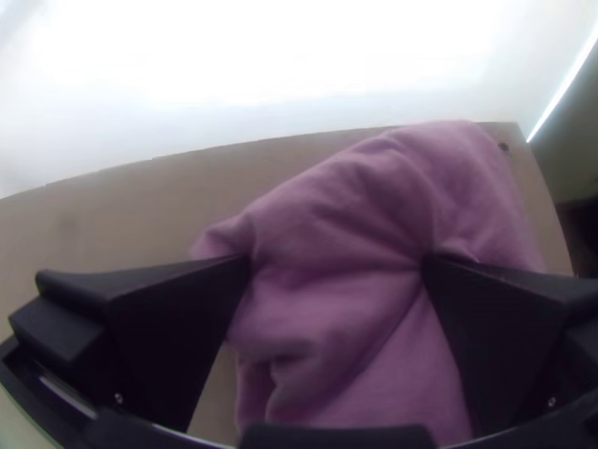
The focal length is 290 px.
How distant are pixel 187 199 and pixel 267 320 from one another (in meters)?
0.068

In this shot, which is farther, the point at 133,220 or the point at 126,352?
the point at 133,220

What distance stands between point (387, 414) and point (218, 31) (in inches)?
14.28

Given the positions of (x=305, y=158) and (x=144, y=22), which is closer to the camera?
(x=305, y=158)

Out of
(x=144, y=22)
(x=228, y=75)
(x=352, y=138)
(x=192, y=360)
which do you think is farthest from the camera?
(x=228, y=75)

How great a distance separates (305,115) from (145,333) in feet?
1.335

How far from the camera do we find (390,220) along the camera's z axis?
0.301 feet

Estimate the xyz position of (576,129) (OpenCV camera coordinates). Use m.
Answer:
(0.640, -0.202, 0.396)

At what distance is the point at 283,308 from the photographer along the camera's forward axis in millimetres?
92

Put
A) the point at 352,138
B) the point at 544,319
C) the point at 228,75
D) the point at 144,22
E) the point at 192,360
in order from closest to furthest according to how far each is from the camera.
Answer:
1. the point at 544,319
2. the point at 192,360
3. the point at 352,138
4. the point at 144,22
5. the point at 228,75

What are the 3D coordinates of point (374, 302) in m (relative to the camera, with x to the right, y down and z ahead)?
(0.024, 0.025, 0.087)

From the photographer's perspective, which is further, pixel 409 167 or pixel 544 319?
pixel 409 167

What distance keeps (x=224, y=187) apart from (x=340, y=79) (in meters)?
0.298

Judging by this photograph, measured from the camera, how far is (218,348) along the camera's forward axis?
0.086 metres

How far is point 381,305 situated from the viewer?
0.286 ft

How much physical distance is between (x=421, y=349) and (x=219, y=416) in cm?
8.3

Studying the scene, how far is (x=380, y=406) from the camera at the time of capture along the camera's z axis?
0.259ft

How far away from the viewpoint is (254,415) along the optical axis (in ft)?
0.282

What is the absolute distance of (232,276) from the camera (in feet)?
0.301

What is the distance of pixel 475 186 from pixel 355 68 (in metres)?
0.307

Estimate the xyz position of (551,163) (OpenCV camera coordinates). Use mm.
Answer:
(693, -149, 545)

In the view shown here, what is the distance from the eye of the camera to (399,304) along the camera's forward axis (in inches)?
3.52

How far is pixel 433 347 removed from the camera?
84 millimetres
